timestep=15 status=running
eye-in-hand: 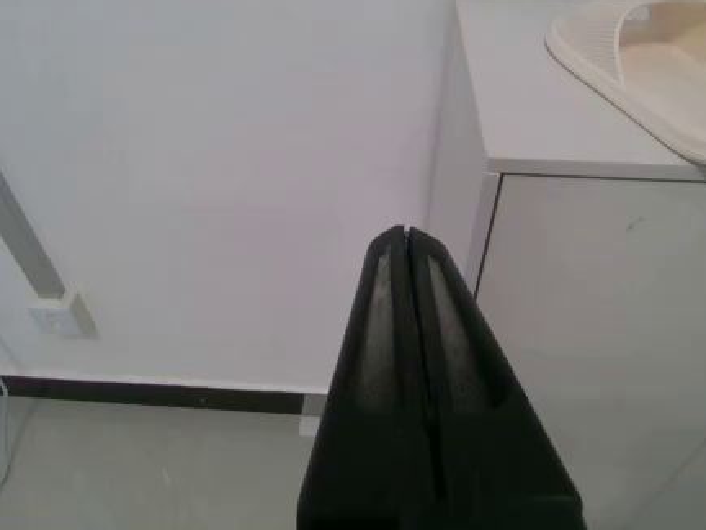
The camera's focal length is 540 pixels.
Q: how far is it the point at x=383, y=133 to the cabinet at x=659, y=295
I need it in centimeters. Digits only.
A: 28.5
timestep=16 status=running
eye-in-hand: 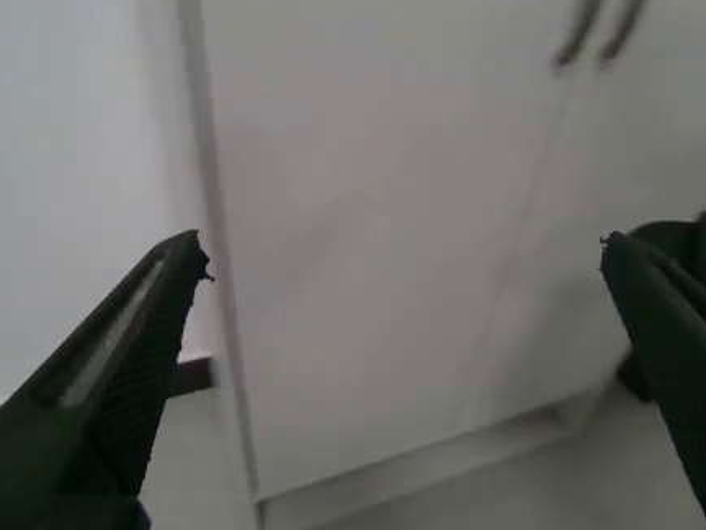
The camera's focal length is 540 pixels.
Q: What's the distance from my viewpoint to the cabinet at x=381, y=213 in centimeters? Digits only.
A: 28.5
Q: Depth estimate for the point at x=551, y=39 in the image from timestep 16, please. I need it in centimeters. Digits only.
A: 26.4
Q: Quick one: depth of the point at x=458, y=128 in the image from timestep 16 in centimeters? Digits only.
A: 27.1
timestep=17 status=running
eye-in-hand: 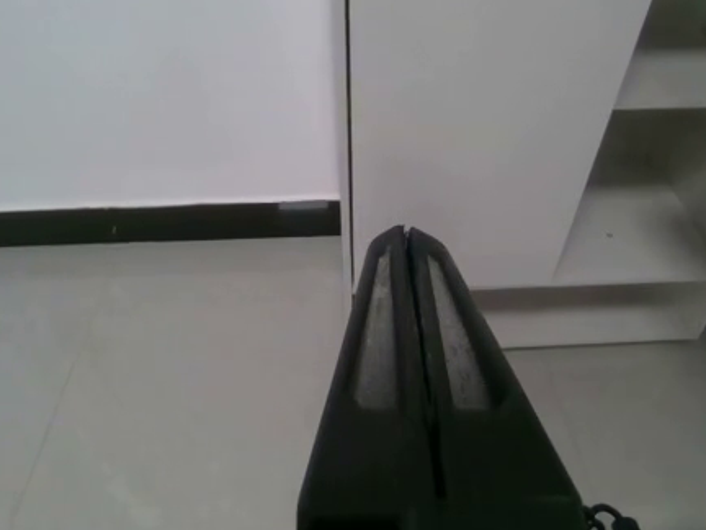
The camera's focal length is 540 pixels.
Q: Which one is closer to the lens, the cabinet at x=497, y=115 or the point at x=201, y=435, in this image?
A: cabinet at x=497, y=115
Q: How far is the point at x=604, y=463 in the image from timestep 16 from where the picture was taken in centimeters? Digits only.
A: 67.9
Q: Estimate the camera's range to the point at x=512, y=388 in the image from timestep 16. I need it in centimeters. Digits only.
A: 47.8
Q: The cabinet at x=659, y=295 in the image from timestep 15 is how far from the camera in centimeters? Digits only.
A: 28.9
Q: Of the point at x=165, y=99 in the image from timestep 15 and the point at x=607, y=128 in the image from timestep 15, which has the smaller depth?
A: point at x=607, y=128 in the image from timestep 15
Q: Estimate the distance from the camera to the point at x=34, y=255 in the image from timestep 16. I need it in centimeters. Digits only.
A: 46.3
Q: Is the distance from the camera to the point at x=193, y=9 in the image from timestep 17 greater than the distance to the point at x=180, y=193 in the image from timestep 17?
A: no
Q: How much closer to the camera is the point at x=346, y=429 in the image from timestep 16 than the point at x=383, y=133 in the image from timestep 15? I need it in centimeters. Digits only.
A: 8.3
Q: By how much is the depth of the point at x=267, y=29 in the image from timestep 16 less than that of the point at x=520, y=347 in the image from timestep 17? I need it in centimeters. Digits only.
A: 41.5
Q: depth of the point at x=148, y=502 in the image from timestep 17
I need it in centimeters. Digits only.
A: 48.5
